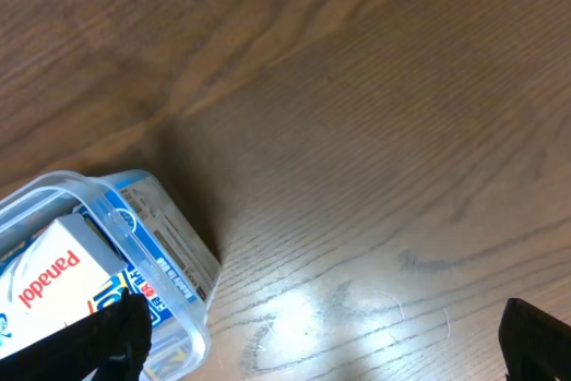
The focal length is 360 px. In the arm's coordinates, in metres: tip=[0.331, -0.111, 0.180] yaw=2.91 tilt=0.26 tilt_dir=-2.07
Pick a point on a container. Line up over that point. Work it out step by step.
Container: pixel (127, 206)
Going straight down, the gripper lands at: (308, 195)
Offset right in the image ≈ -0.107 m
Offset up in the image ≈ 0.008 m (measured in the arm's xy plane; from this camera angle, the point appears below the landing spot)
Image right, in the arm's axes = (cos(yaw), sin(yaw)) = (cos(2.91), sin(2.91)) = (-0.973, 0.230)
Image up, in the arm's axes = (-sin(yaw), cos(yaw)) = (-0.230, -0.973)
Move = offset right * image right + offset up * image up = -0.107 * (-0.973, 0.230) + 0.008 * (-0.230, -0.973) = (0.102, -0.032) m
New position = tip + move = (0.331, -0.111) + (0.102, -0.032) = (0.433, -0.143) m
Length of the move = sqrt(0.102^2 + (-0.032)^2) = 0.107 m
Already lined up (within 0.02 m)? 0.107 >= 0.02, so no
